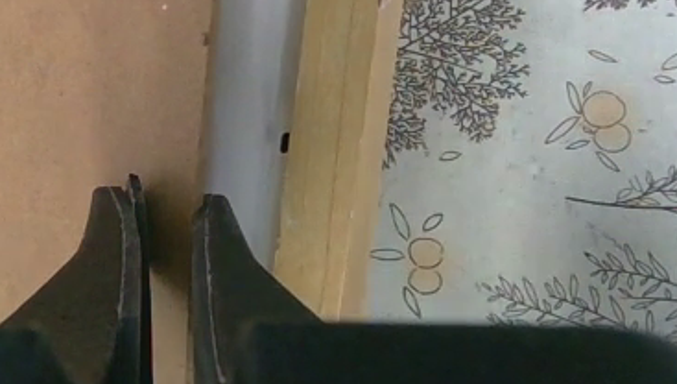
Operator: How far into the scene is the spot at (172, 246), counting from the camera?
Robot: 10.9 cm
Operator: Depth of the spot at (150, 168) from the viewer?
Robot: 15.5 cm
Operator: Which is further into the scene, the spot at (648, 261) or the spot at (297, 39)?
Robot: the spot at (648, 261)
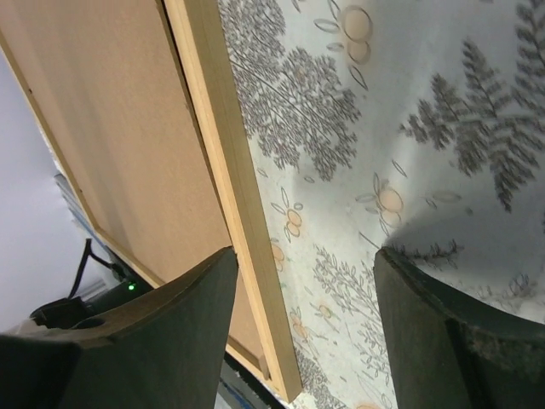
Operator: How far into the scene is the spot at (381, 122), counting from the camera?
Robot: 12.0 cm
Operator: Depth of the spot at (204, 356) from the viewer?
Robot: 10.4 cm
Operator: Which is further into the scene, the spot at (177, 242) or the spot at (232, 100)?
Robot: the spot at (177, 242)
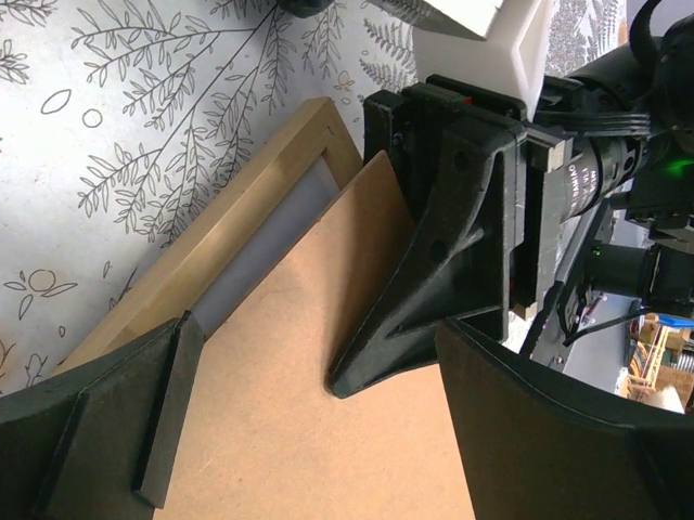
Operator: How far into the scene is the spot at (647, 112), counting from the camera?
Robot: 18.8 cm
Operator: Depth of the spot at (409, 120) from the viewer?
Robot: 18.4 cm
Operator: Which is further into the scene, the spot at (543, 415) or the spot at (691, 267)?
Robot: the spot at (691, 267)
